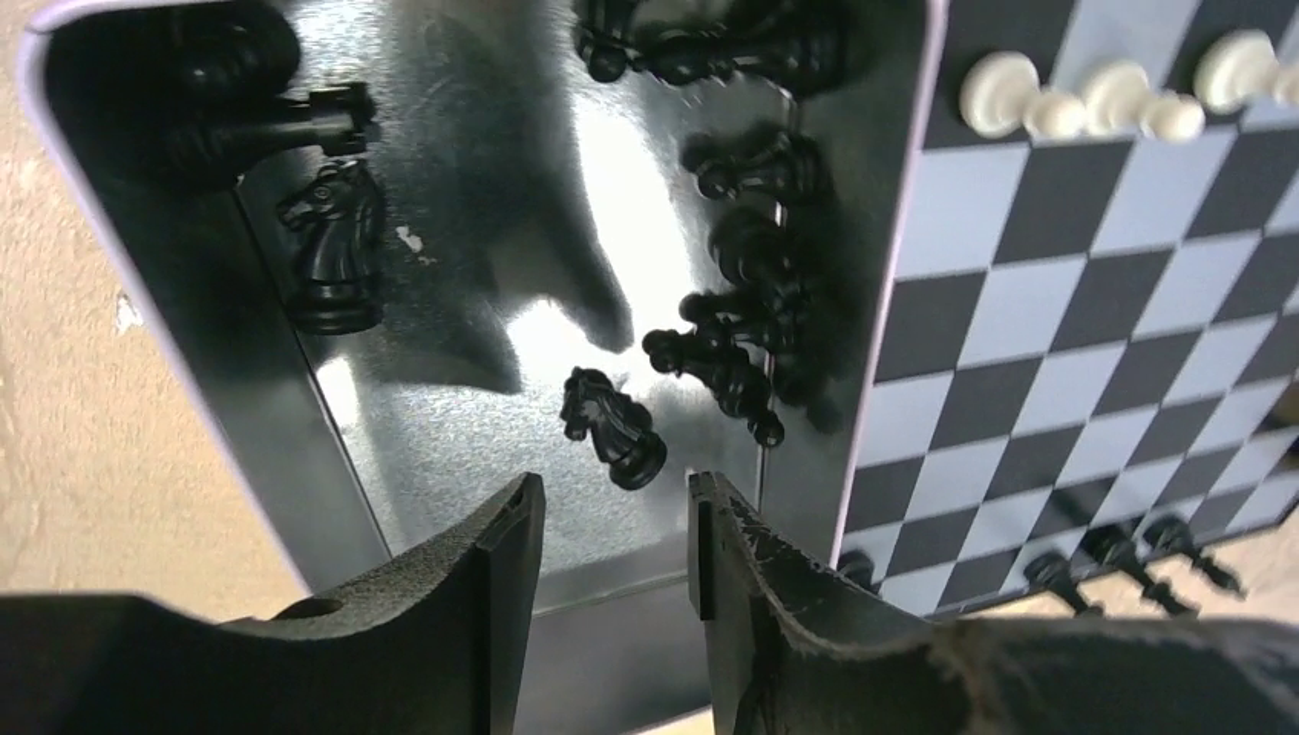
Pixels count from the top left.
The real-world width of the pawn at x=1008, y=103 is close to 0.5 inches.
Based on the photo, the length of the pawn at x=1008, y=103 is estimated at 0.9 inches.
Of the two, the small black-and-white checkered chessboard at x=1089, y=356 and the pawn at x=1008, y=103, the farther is the small black-and-white checkered chessboard.
